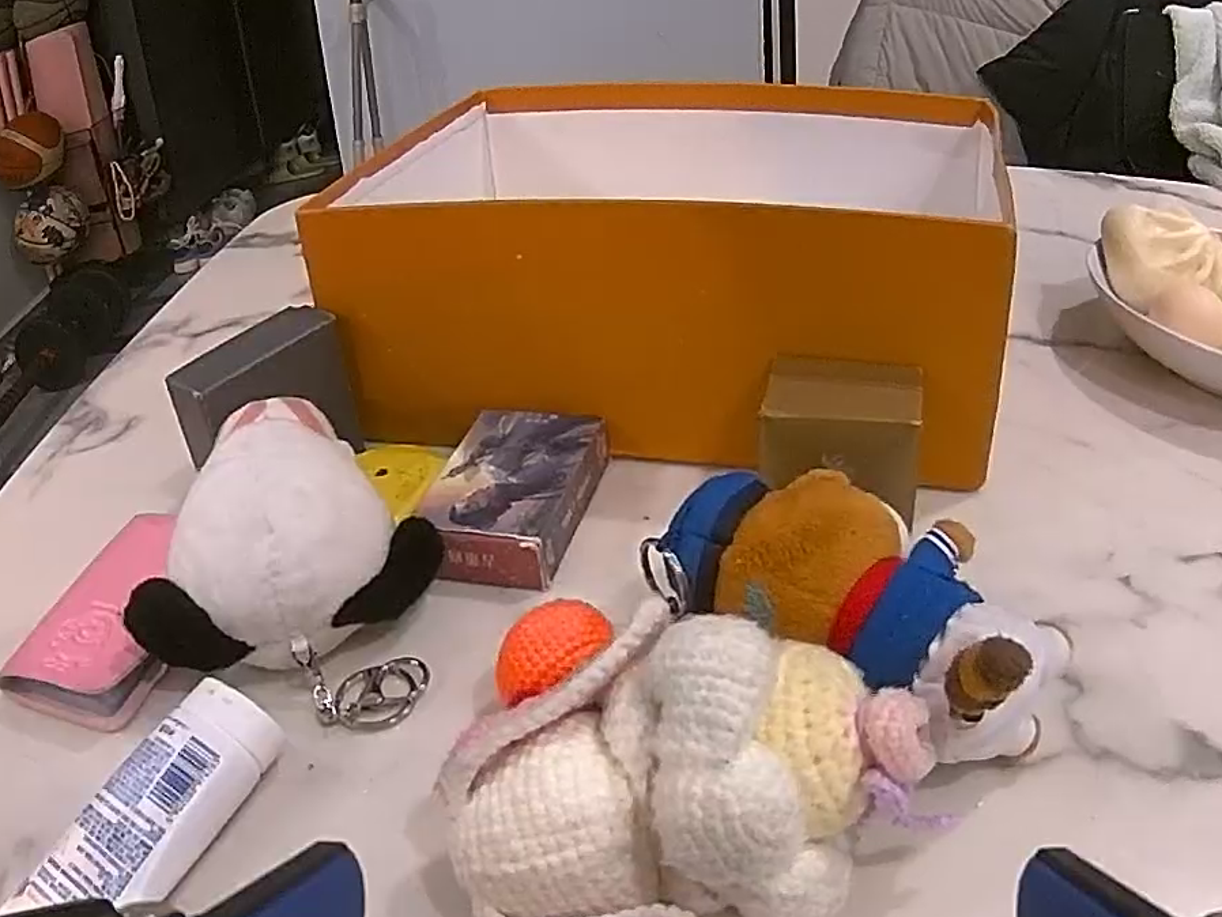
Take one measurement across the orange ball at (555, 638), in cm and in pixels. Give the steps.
True size: about 3.7 cm
Edge pixels: (495, 683), (596, 608)
Size in pixels = sqrt((596 - 495)^2 + (683 - 608)^2) = 126 px
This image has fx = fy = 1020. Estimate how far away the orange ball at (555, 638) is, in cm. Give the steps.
Distance = focal length * true size / size in pixels = 1020 * 3.7 / 126 = 30.0 cm
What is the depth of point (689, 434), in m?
0.416
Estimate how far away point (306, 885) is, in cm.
11.5
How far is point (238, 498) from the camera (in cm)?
31.3
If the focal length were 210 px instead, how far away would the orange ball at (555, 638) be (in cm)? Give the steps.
Distance = focal length * true size / size in pixels = 210 * 3.7 / 126 = 6.2 cm
